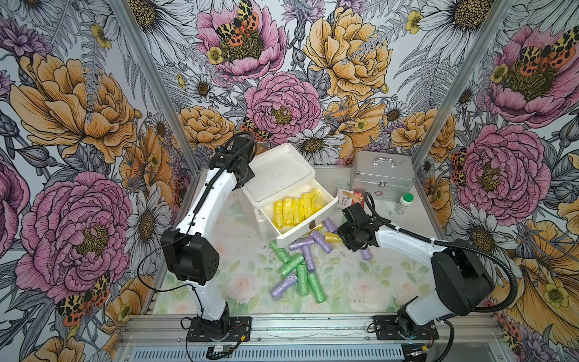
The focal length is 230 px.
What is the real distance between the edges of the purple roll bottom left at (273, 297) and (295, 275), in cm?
10.7
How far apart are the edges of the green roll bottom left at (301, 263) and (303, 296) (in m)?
0.11
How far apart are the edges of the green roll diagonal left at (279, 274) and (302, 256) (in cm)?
10.6
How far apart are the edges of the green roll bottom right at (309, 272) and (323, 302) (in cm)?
10.9
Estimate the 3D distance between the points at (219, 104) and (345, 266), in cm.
86.3
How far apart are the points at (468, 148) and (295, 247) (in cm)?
77.8
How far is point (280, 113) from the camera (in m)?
1.03
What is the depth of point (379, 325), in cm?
75.6
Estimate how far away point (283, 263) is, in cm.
88.3
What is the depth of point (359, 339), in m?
0.74
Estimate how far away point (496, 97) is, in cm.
76.8
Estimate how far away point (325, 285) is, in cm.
84.6
